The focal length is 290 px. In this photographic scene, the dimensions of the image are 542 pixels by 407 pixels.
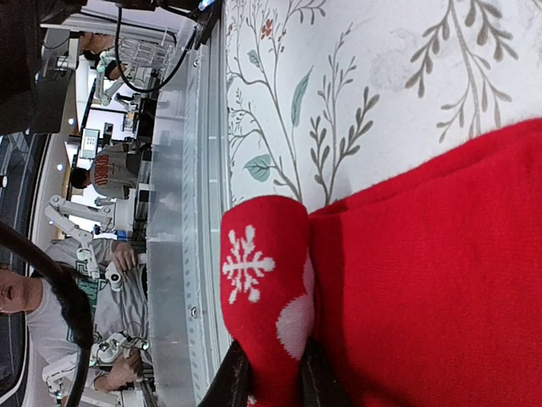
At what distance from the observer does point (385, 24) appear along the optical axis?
0.081 metres

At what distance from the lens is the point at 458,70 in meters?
0.060

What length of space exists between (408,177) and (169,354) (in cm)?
39.0

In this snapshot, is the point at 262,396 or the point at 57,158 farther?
the point at 57,158

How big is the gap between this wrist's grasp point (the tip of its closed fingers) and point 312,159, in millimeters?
73

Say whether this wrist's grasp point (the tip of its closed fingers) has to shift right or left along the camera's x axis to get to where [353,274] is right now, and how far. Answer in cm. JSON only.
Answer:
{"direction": "right", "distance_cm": 2.2}

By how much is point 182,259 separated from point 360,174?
9.39 inches

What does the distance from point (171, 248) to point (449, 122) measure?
0.339 metres

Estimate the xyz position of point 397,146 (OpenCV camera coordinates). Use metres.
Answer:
(0.036, -0.016, 0.078)

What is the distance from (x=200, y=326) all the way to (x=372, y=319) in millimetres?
186

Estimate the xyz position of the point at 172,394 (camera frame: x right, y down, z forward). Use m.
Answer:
(-0.148, 0.285, 0.344)

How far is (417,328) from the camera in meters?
0.059

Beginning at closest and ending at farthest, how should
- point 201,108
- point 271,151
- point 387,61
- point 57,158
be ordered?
1. point 387,61
2. point 271,151
3. point 201,108
4. point 57,158

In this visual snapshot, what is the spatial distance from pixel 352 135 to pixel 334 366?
7.7 centimetres

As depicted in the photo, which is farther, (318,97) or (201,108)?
(201,108)

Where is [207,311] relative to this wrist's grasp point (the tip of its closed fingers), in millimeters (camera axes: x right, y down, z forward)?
(-51, 32, 113)

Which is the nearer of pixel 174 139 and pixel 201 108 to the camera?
pixel 201 108

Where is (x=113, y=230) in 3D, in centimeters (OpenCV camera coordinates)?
(-55.4, 9.9, 90.2)

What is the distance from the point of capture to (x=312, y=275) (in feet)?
0.292

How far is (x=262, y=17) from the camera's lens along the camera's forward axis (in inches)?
6.76

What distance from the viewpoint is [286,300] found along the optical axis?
0.079 meters

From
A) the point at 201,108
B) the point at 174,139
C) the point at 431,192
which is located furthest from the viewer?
the point at 174,139

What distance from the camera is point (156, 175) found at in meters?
0.560

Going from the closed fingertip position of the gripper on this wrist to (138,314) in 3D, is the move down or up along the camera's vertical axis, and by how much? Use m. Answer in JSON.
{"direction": "down", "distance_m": 0.357}

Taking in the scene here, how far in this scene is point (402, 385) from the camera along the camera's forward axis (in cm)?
5.9

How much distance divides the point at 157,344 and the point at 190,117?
0.394 meters

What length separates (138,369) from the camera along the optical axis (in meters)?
0.726
